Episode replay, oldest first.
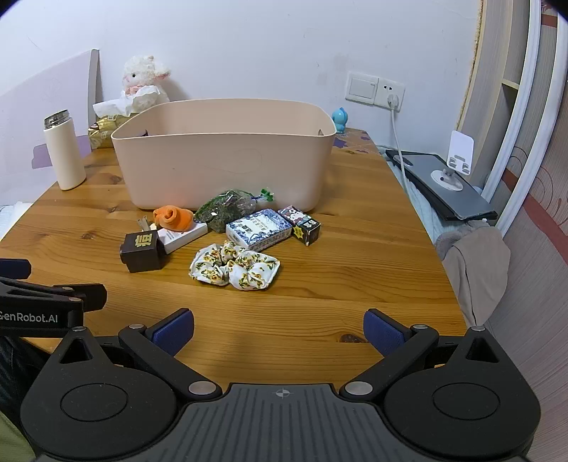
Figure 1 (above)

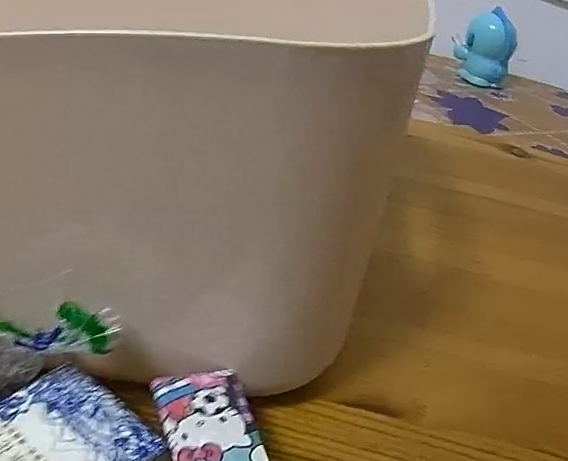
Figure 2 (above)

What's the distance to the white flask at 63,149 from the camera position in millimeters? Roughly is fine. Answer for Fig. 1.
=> 343 millimetres
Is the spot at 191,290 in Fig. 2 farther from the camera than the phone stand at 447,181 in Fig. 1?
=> No
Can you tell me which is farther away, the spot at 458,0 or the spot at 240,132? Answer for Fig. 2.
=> The spot at 458,0
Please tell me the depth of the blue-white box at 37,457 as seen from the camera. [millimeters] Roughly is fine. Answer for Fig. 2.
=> 146 millimetres
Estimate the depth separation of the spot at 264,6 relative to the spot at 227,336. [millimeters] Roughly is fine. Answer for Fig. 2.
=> 136 millimetres
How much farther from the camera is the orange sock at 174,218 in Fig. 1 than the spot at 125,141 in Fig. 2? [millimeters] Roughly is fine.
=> 144 millimetres
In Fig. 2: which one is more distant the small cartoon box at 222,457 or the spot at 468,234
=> The spot at 468,234
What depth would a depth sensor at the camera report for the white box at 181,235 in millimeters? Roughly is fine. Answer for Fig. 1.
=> 296 millimetres
